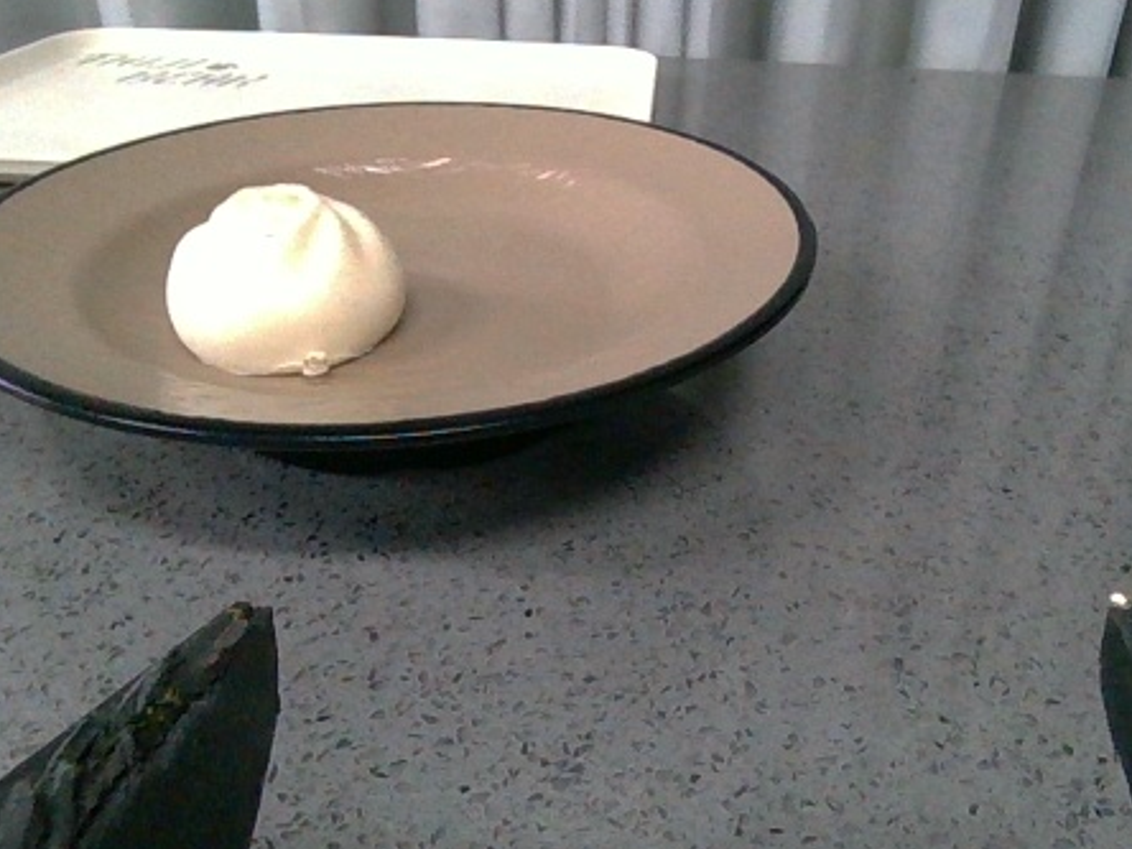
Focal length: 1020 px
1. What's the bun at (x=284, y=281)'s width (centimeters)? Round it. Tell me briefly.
Close to 6 cm.
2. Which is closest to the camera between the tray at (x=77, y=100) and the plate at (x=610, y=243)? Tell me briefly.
Should be the plate.
